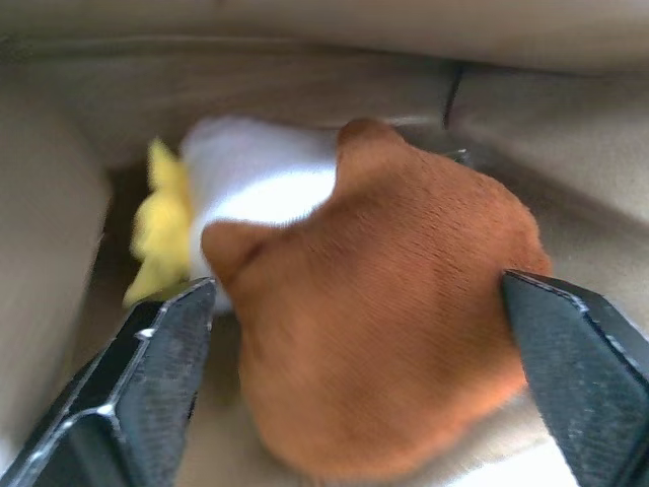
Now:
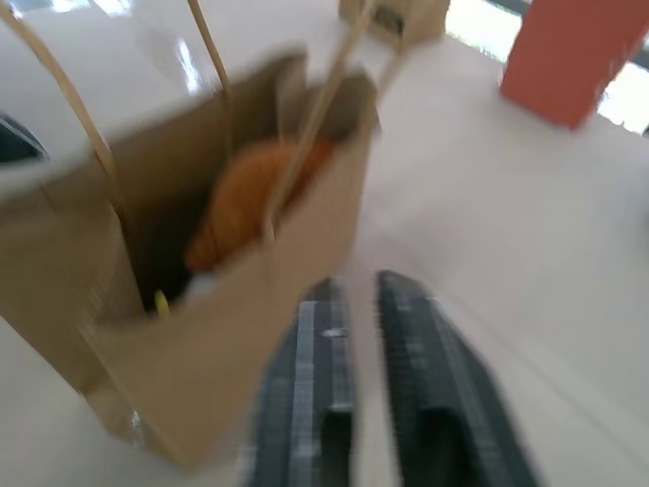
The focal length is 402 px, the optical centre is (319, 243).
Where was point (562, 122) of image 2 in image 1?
out of view
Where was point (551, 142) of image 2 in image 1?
out of view
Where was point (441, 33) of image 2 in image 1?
out of view
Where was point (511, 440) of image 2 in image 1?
on the gripper
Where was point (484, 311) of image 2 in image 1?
out of view
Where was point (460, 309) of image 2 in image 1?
out of view
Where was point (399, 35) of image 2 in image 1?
out of view
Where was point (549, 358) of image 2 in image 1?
out of view
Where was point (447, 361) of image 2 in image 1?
on the gripper
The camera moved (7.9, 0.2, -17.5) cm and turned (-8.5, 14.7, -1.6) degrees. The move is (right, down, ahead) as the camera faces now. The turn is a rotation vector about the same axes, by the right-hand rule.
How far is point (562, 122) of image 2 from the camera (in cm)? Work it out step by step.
Match in image 1: out of view, so can't triangulate
Depth by eye ≈ 48.0 cm
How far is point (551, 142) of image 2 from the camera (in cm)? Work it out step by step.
Match in image 1: out of view, so can't triangulate
Depth by eye ≈ 45.4 cm
